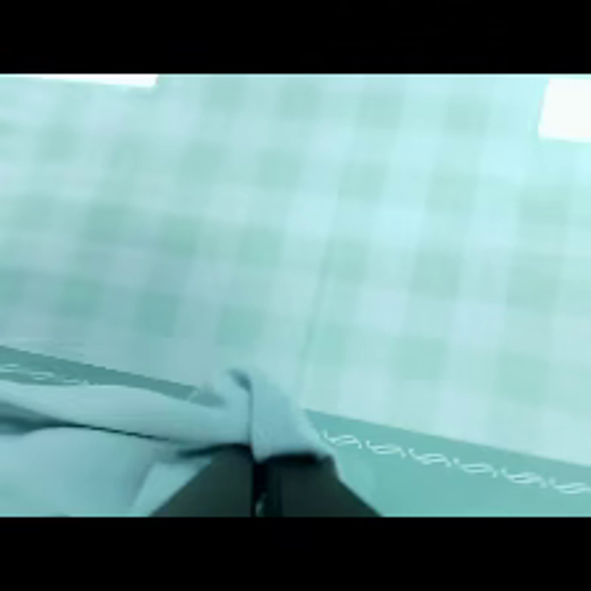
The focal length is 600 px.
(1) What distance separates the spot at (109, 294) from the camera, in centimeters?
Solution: 58.0
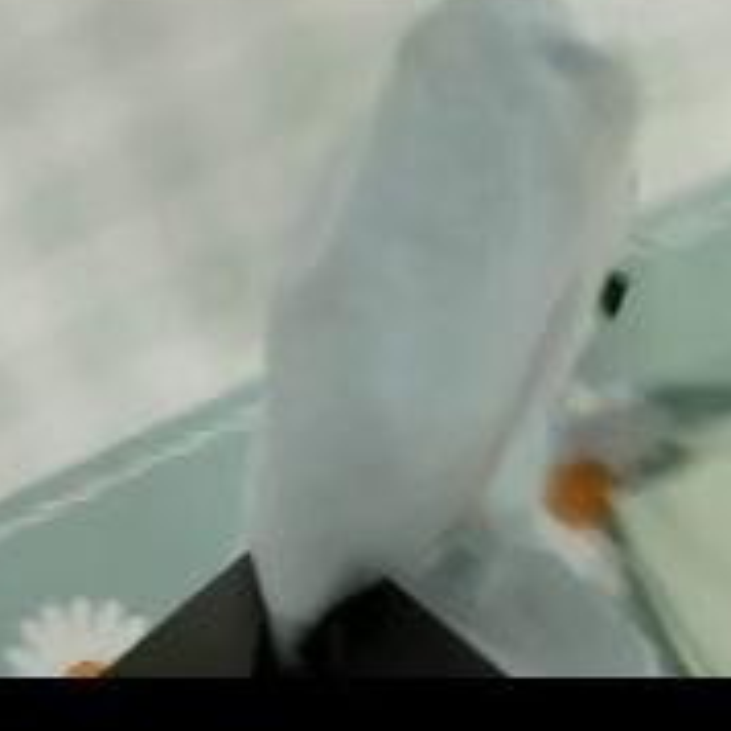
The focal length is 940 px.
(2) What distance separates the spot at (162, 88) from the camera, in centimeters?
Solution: 54.3
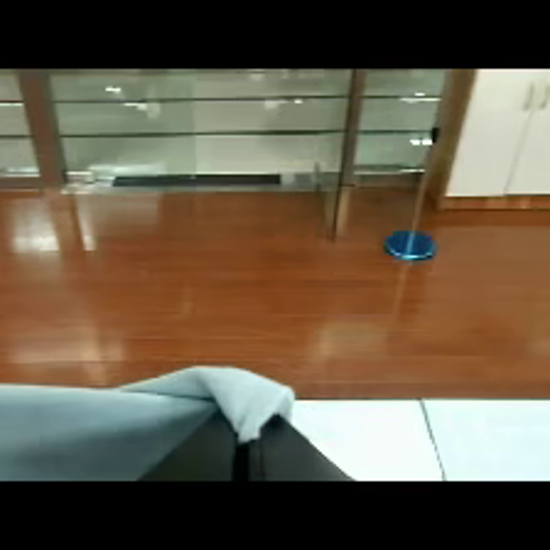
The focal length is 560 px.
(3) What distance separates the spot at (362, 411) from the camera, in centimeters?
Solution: 90.2
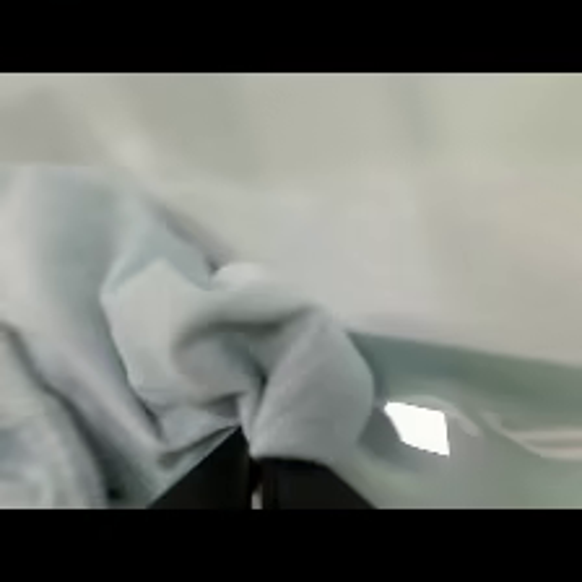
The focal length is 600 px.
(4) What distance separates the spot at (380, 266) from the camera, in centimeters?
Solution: 14.5
